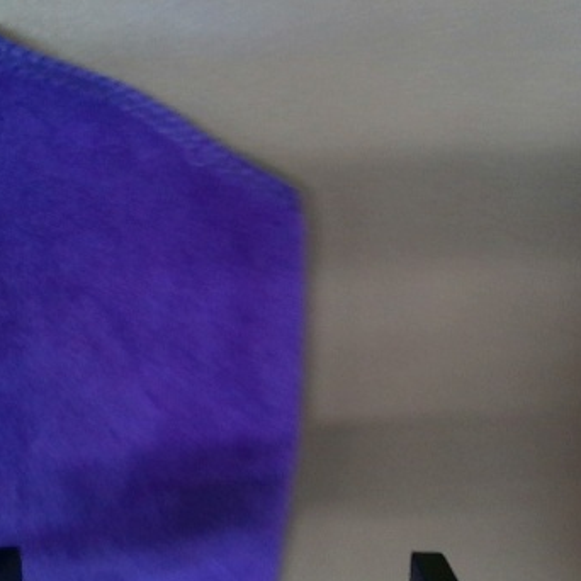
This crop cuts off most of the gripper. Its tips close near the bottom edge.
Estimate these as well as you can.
Question: The cloth @ column 51, row 281: nearer than 0.06 m to the end effector's fingertips? (Y/N)
Answer: N

